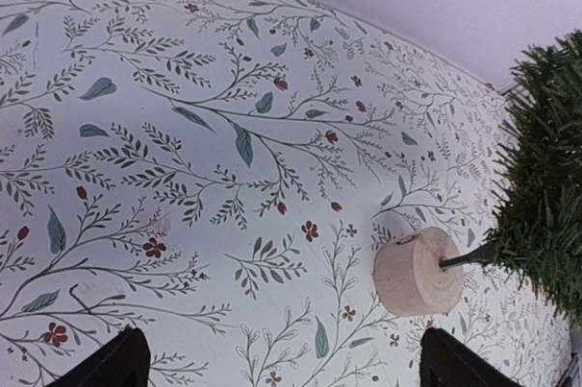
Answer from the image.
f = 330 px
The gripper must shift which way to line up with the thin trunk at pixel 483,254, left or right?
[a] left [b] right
b
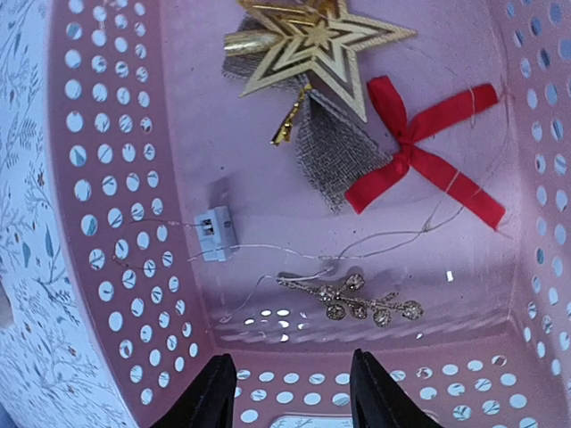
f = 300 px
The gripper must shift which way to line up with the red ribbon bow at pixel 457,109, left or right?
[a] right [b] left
a
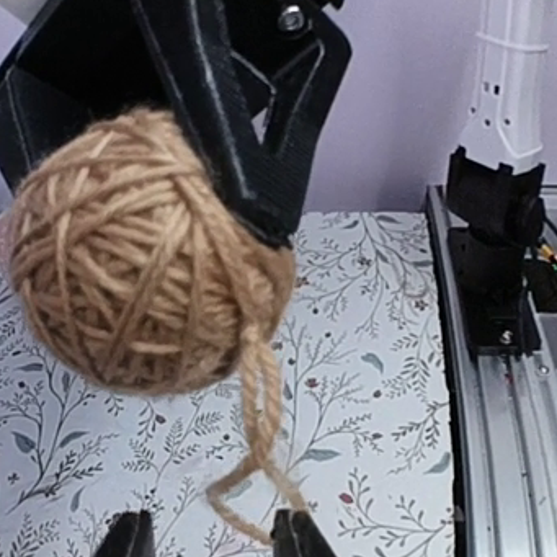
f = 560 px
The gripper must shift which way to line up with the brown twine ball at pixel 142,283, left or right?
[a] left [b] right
a
